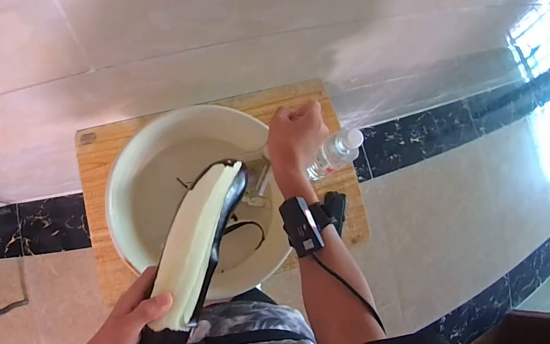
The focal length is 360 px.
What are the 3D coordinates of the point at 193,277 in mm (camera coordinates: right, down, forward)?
(-81, 113, 368)

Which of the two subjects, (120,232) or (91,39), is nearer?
(91,39)

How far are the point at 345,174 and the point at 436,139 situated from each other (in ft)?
4.287

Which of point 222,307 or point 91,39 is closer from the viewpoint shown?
point 91,39

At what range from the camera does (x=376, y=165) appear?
5.723 ft

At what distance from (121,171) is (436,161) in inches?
68.29

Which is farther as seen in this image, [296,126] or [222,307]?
[222,307]

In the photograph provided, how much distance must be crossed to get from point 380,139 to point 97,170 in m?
1.423

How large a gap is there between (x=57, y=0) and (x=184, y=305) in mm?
370

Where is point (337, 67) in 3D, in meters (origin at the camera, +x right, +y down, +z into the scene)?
(0.161, -0.245, 0.856)

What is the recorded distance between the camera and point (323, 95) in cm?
90.2

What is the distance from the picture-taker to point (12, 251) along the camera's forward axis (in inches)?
50.52

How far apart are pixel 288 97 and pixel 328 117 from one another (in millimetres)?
109

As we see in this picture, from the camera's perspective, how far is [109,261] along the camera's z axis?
2.309 ft

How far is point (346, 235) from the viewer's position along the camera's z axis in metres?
0.825

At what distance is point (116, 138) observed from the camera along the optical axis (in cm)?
74.5

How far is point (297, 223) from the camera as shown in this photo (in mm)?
437

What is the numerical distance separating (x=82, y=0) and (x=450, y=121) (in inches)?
82.20

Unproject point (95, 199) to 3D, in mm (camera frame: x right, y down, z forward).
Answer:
(-377, 66, 706)

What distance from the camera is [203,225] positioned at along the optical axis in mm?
382

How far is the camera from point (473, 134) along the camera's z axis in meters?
2.022
